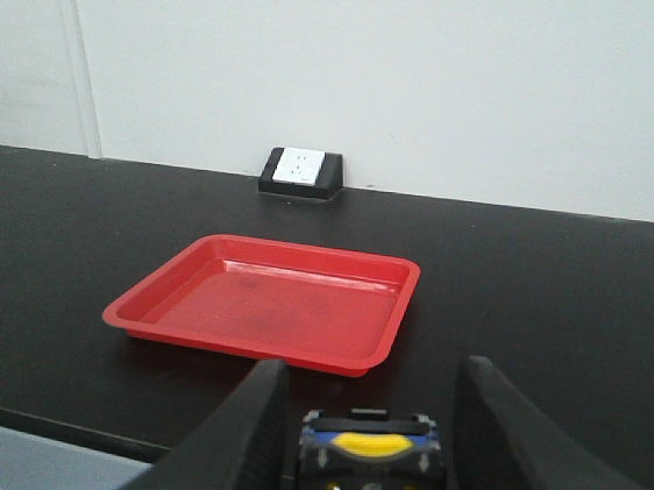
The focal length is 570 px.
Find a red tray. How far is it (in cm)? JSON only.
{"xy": [314, 307], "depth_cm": 73.6}
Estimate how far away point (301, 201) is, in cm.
109.2
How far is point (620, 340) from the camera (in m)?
0.698
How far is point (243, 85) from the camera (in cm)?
115.3
